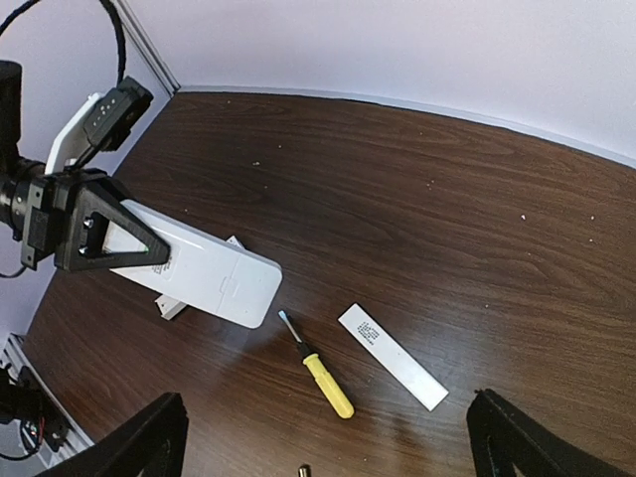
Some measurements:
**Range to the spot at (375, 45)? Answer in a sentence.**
I'd estimate 19.1 inches.

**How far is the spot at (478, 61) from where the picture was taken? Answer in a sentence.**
The depth is 16.9 inches.

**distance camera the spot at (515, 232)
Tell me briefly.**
15.4 inches or so.

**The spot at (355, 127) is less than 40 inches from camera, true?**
yep

